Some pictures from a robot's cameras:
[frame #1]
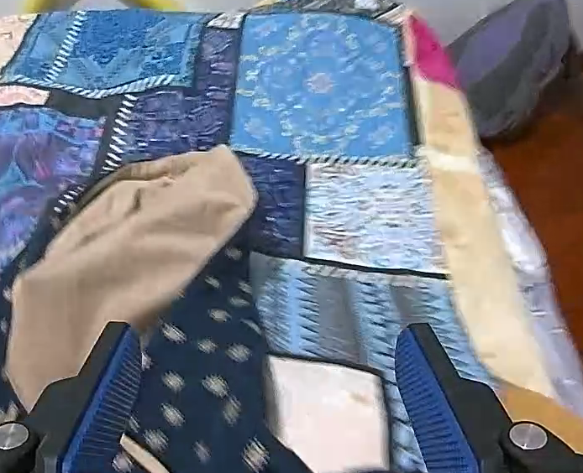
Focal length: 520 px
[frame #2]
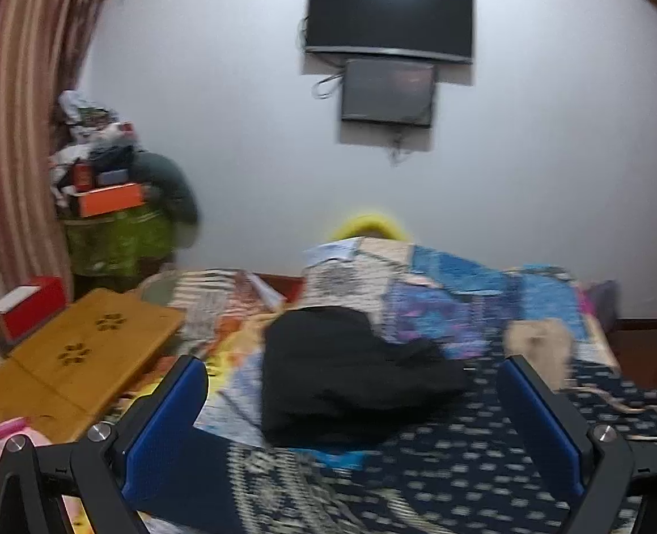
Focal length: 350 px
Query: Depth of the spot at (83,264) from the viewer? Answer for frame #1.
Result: 0.271 m
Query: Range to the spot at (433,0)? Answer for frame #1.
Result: 1.333 m
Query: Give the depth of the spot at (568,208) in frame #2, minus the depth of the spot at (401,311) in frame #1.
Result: 1.000 m
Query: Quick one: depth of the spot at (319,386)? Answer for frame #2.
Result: 0.415 m
